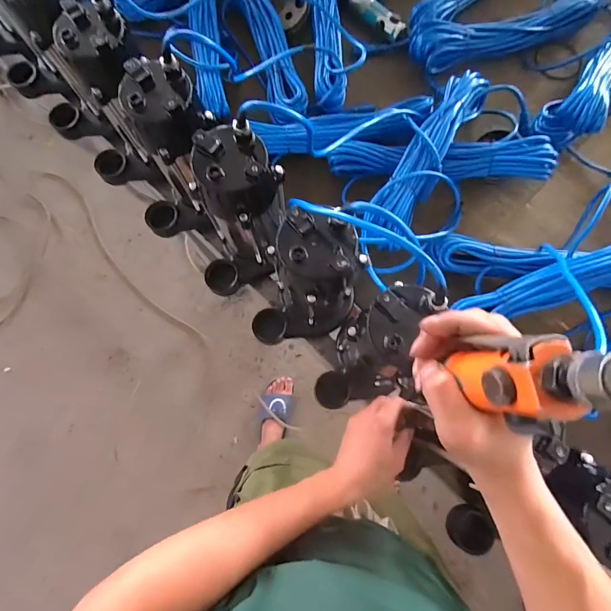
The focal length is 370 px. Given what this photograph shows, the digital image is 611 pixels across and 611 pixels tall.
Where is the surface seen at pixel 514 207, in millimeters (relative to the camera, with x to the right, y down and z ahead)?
(367, -171, 641)

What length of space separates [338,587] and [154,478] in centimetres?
120.7

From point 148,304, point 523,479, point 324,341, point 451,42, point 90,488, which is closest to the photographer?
point 523,479

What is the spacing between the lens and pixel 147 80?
0.451 meters

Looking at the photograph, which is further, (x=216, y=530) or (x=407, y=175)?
(x=407, y=175)

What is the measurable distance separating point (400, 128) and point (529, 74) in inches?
12.26

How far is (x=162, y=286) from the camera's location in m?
1.551

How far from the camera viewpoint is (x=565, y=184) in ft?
2.108

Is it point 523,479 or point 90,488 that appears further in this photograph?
point 90,488

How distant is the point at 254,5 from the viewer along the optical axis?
2.293 feet

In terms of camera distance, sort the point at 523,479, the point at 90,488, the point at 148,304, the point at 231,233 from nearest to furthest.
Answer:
the point at 523,479
the point at 231,233
the point at 90,488
the point at 148,304

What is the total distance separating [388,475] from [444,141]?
510 millimetres

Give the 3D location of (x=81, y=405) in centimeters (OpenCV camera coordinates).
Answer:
(-80.5, 35.9, 131.5)

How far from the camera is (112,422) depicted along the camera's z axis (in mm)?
1258

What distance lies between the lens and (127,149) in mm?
640

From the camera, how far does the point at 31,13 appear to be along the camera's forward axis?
1.609ft

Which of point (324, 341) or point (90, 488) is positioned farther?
point (90, 488)

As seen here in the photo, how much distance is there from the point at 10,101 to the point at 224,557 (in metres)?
2.045

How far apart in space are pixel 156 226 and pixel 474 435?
1.904ft

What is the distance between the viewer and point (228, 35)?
72.7 cm

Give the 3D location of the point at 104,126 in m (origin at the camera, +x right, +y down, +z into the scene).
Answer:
(-0.364, -0.324, 0.661)

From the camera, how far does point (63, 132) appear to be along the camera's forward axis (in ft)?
2.159

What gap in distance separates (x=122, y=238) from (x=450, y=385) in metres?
1.539
